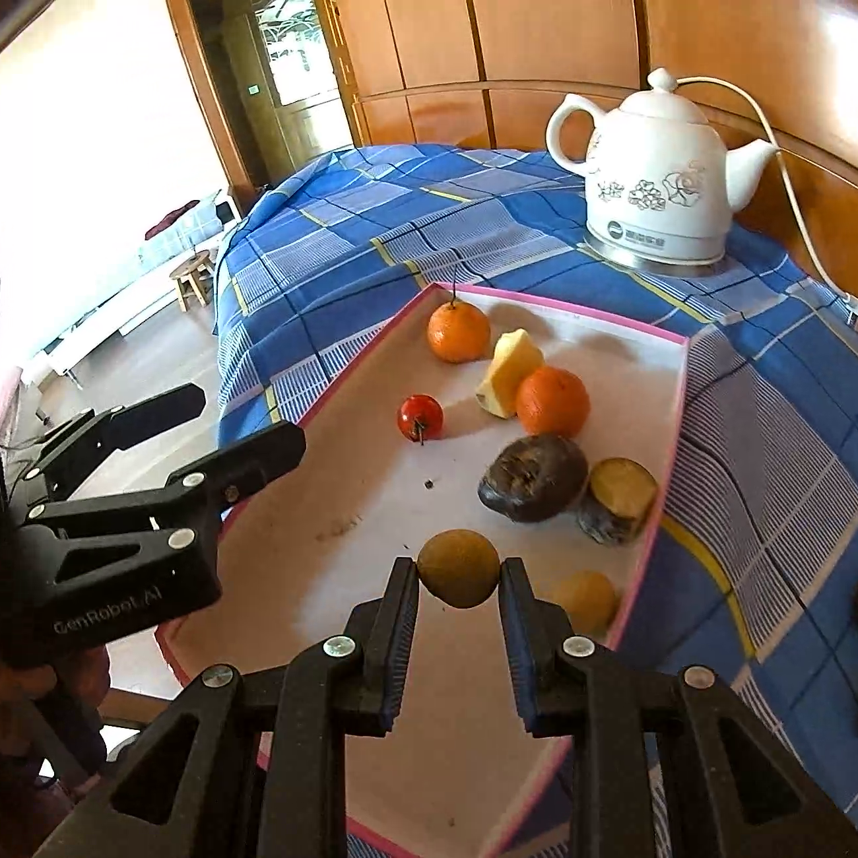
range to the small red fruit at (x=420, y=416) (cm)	21.5
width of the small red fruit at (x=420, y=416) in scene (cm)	2.6
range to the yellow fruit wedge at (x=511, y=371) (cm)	21.2
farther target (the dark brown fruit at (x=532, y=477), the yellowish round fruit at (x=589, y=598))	dark brown fruit
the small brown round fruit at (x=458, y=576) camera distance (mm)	110
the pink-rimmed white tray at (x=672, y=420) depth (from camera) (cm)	19.2
